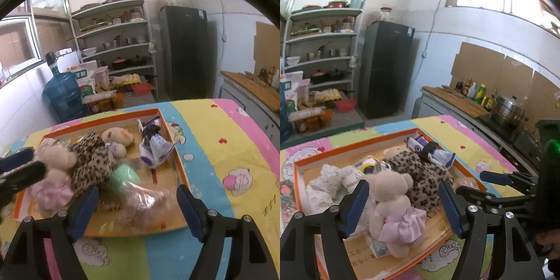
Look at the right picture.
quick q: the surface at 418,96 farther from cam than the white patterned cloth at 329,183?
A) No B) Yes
B
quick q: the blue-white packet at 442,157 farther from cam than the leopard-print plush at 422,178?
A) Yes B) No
A
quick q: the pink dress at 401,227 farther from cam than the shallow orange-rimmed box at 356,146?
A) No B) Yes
A
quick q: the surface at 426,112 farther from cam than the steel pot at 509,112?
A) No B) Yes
B
